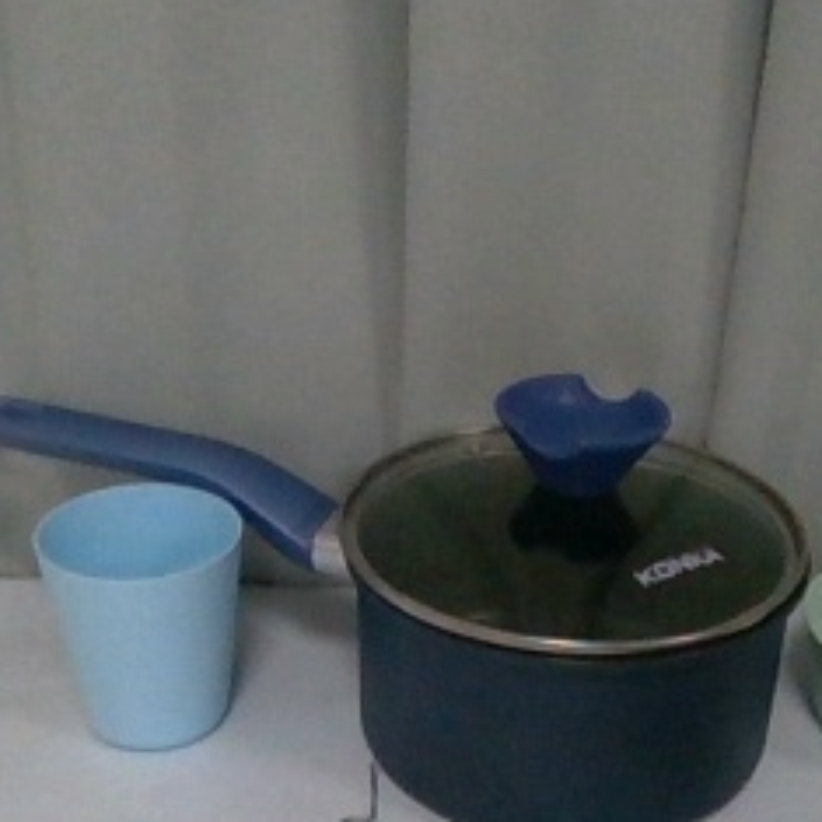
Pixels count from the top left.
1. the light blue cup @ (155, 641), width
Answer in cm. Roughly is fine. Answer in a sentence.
The breadth of the light blue cup @ (155, 641) is about 6 cm.
